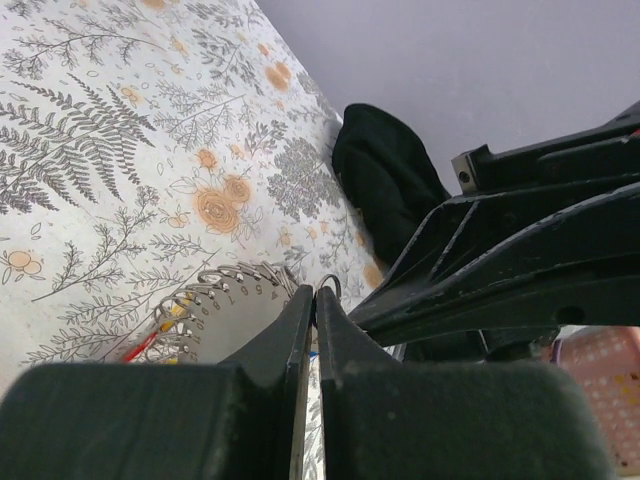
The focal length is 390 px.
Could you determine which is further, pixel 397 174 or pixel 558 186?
pixel 397 174

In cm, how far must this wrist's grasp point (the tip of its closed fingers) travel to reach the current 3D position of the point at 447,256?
5.7

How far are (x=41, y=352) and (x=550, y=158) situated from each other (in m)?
0.252

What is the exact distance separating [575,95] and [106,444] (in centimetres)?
69.6

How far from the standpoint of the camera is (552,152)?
0.468ft

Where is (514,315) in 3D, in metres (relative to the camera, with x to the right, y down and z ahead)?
(0.068, 0.025, 0.138)

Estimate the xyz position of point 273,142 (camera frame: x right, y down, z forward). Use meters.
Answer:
(-0.057, -0.120, 0.455)

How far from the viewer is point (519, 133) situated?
1.992 ft

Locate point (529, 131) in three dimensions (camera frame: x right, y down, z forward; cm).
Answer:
(32.3, -17.7, 60.1)

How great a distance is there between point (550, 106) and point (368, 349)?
0.637 metres

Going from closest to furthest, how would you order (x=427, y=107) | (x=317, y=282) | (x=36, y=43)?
(x=36, y=43)
(x=317, y=282)
(x=427, y=107)

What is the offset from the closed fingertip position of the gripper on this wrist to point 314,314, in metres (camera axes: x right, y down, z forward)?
(0.001, 0.005, -0.019)

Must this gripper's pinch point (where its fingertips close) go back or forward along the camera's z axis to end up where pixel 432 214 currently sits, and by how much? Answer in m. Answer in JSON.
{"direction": "forward", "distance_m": 0.034}

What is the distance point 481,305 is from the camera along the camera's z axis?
0.454ft

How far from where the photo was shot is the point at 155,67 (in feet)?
1.197

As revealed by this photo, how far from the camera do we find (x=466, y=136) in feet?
2.093

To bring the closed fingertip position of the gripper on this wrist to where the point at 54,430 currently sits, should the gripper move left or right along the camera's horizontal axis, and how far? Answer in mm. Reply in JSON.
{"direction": "left", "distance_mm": 18}

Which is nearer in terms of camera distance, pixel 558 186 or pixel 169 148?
pixel 558 186

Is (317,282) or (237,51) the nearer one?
(317,282)

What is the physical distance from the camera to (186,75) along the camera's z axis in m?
0.393

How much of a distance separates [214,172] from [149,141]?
61 mm

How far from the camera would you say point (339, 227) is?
0.474 m

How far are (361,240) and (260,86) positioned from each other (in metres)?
0.234

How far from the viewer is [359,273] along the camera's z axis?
459mm

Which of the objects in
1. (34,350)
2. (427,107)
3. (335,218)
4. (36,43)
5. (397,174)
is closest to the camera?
(34,350)

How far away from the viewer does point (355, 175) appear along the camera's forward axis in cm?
50.4

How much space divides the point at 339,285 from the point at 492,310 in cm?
28.2
